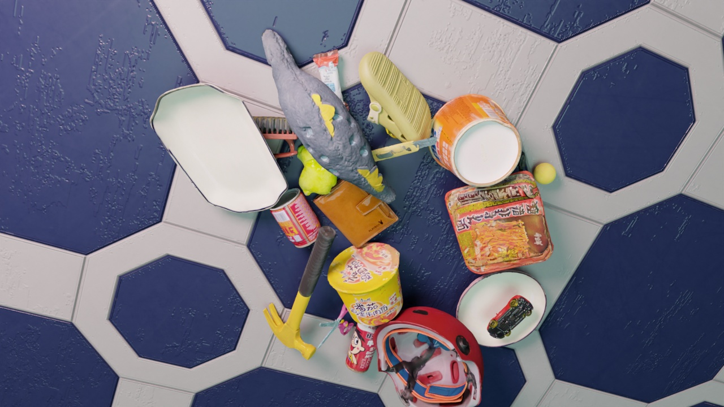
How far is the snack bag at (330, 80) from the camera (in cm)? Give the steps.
Edges: (335, 49), (346, 108)
Actual size ≈ 10.0 cm
Size in the image = sqrt((346 - 335)^2 + (108 - 49)^2) = 60 px
Focal length ≈ 520 px
Distance = focal length * actual size / size in the image = 520 * 10.0 / 60 = 86.7 cm
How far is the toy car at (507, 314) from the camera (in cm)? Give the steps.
Edges: (491, 336), (527, 300)
Actual size ≈ 10.5 cm
Size in the image = sqrt((527 - 491)^2 + (336 - 300)^2) = 51 px
Distance = focal length * actual size / size in the image = 520 * 10.5 / 51 = 107.1 cm
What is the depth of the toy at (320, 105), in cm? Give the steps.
Edges: (265, 29), (387, 203)
Actual size ≈ 34.2 cm
Size in the image = sqrt((387 - 265)^2 + (203 - 29)^2) = 213 px
Distance = focal length * actual size / size in the image = 520 * 34.2 / 213 = 83.5 cm
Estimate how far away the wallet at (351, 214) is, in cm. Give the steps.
Edges: (334, 186), (378, 234)
Actual size ≈ 12.2 cm
Size in the image = sqrt((378 - 334)^2 + (234 - 186)^2) = 65 px
Distance = focal length * actual size / size in the image = 520 * 12.2 / 65 = 97.6 cm
